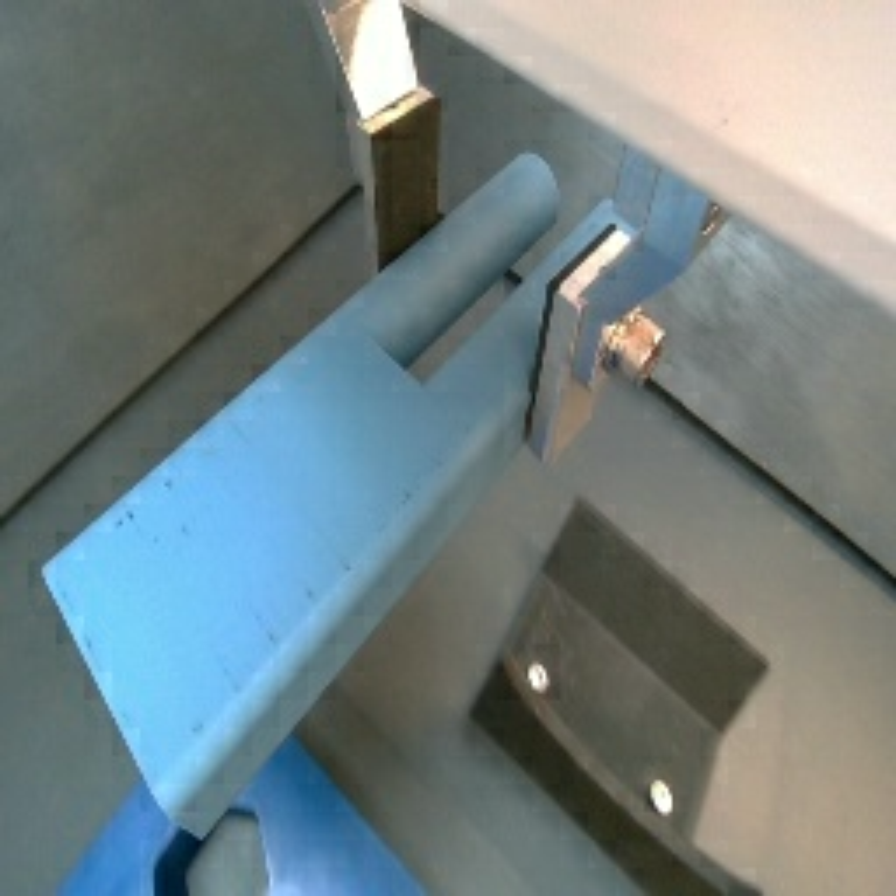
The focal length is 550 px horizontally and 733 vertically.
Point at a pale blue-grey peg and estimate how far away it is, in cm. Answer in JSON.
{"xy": [302, 526], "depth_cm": 11.5}
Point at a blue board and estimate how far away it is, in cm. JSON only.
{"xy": [334, 855], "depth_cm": 21.6}
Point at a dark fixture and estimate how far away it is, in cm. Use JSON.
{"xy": [635, 719], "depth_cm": 29.7}
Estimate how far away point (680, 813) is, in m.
0.280
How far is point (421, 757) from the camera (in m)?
0.282
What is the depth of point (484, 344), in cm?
14.3
